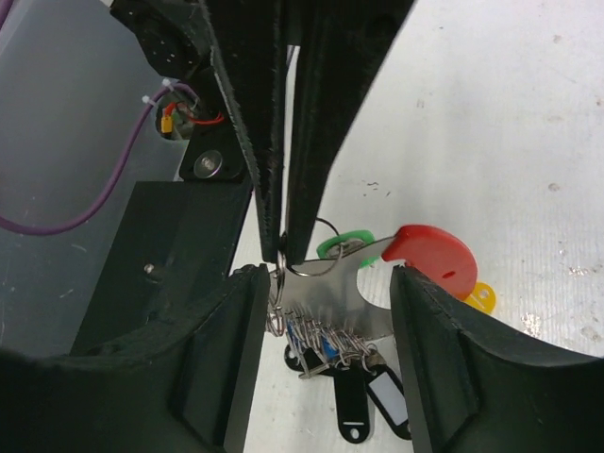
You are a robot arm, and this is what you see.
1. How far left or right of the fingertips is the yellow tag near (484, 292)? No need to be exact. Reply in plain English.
The sideways correction needed to align the end effector with the yellow tag near (484, 292) is 10 cm to the right.
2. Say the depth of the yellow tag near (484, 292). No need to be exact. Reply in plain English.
The depth of the yellow tag near (484, 292) is 27 cm.
